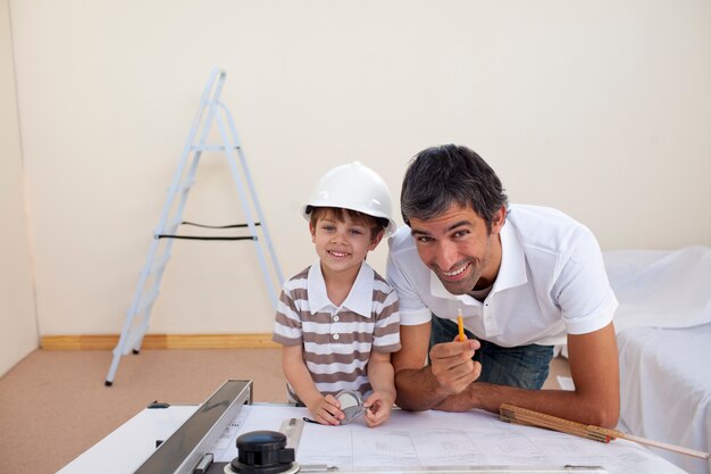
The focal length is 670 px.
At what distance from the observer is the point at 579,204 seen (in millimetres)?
3998

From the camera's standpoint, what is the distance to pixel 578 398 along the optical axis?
1441mm

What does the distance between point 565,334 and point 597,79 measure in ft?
7.87

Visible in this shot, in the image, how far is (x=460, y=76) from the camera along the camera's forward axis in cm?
390

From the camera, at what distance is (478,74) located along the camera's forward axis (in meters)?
3.90

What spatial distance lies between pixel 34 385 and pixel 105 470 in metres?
2.57

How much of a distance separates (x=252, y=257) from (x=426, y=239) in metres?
2.64

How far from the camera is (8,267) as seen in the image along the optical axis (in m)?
3.62

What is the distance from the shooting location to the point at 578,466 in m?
1.06

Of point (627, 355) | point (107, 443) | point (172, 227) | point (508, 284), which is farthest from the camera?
point (172, 227)

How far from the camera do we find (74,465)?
1092 millimetres

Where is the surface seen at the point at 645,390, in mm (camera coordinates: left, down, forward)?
(-1066, 563, 2463)

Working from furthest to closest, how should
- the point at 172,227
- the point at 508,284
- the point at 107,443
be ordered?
1. the point at 172,227
2. the point at 508,284
3. the point at 107,443

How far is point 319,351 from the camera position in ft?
5.24

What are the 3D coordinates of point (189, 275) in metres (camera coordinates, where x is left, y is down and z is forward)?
(0.99, 0.23, 3.98)

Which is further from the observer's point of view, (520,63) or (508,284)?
(520,63)

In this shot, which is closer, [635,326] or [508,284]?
[508,284]

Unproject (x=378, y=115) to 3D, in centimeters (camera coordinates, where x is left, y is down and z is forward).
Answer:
(-14, -71, 391)

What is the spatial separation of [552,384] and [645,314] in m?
0.58

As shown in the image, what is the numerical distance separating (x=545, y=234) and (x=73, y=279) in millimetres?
3203

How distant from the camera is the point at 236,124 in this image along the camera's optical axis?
12.7ft

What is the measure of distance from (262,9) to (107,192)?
54.6 inches

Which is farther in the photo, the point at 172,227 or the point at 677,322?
the point at 172,227
